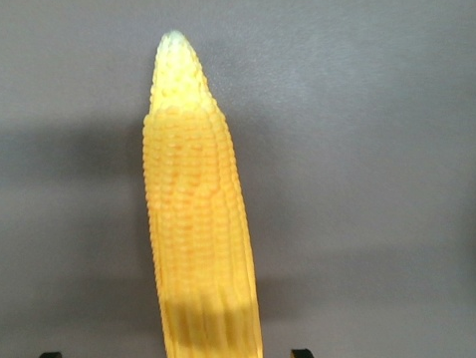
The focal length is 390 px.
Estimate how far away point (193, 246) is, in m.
0.17
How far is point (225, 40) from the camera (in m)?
0.19
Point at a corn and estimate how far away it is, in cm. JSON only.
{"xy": [199, 234], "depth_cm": 16.7}
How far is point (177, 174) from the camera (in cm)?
16.4
